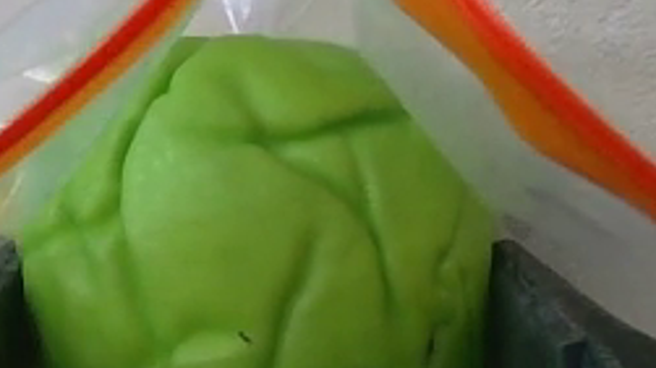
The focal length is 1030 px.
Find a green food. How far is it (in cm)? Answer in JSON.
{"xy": [257, 270], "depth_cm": 11.7}
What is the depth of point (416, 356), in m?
0.123
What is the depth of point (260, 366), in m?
0.117
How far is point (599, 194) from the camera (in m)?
0.153
